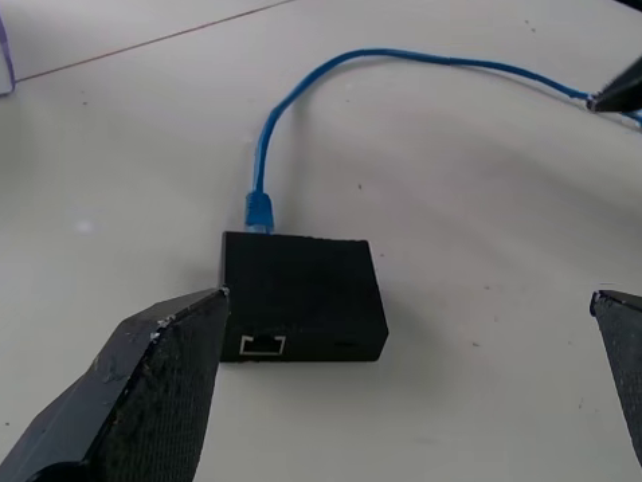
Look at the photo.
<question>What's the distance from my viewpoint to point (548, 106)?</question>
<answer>36.2 centimetres.</answer>
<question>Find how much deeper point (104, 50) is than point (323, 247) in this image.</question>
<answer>11.2 centimetres.</answer>
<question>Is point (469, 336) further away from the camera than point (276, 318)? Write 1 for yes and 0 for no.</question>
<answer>1</answer>
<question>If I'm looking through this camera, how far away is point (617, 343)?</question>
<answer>9.0 centimetres.</answer>
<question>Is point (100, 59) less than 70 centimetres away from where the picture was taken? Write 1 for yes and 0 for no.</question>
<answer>1</answer>
